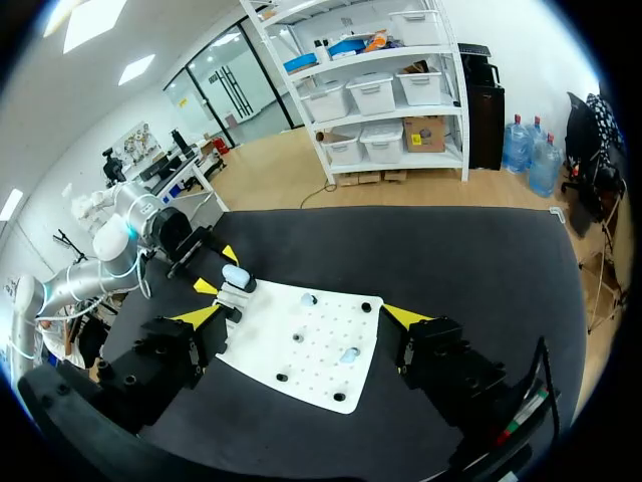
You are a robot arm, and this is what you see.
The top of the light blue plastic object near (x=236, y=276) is 5.9 cm above the tabletop.
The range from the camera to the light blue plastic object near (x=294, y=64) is 111.8 cm.
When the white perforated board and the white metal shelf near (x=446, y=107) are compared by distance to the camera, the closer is the white perforated board.
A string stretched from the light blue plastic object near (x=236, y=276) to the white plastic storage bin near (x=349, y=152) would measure 149.9 cm.
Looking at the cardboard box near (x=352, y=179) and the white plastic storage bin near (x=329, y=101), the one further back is the cardboard box.
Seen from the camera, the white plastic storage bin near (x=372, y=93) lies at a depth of 107.0 cm.
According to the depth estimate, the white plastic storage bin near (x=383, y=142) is 134.5 cm from the camera.
